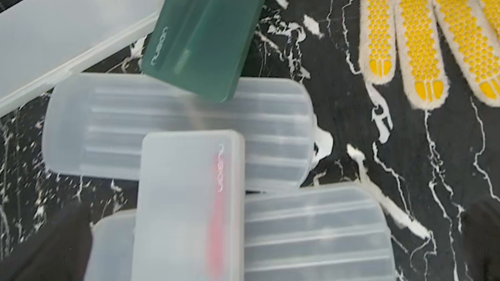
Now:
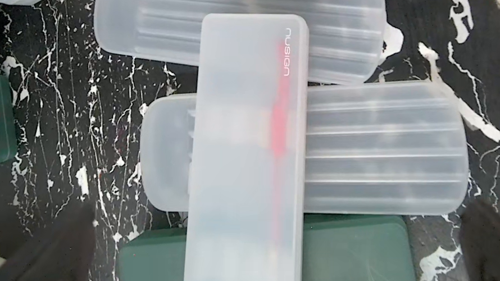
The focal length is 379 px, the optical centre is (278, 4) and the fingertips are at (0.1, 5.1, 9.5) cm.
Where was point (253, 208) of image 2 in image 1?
out of view
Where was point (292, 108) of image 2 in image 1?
[228, 222]
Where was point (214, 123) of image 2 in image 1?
[154, 243]
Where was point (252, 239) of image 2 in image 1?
out of view
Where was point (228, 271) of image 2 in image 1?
out of view
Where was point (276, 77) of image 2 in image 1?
[211, 192]
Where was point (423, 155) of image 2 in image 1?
[358, 259]
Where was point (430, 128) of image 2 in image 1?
[363, 230]
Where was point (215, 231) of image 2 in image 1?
out of view
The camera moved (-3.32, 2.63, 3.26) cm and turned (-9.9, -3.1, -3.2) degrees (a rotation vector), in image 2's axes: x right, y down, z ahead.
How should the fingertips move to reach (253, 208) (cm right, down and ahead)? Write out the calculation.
Match in image 1: out of view, so can't triangulate
Depth by eye ≈ 22.5 cm
Right of the camera ≈ -1.5 cm
Down from the camera ≈ 11.3 cm
Offset = (right, down, depth) − fingertips = (-1.5, 11.3, 22.5) − (0.1, 5.1, 9.5) = (-1.6, 6.2, 13.0) cm
Would the fingertips close on that exact spot? no
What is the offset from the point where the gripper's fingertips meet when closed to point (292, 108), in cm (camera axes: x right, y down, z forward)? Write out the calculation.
Match in image 1: (228, 222)
Lens distortion: small
Without the rotation = (228, 222) rotated by (9.9, 3.1, 3.2) degrees = (242, 139)
Disparity in x = 242 − 292 = -50 px
Pixels from centre = 242 − 278 = -36 px
Depth = (focal length × move right − pixels from centre × move ahead) ÷ disparity = (379 × (-3.32) − (-36) × 3.26) ÷ (-50) = (-1258.28 − (-117.36)) ÷ (-50) = -1140.92 ÷ (-50) = 22.8 cm
Right of the camera ≈ 0.9 cm
Down from the camera ≈ 5.8 cm
Offset = (right, down, depth) − fingertips = (0.9, 5.8, 22.8) − (0.1, 5.1, 9.5) = (0.8, 0.7, 13.3) cm
Would the fingertips close on that exact spot? no
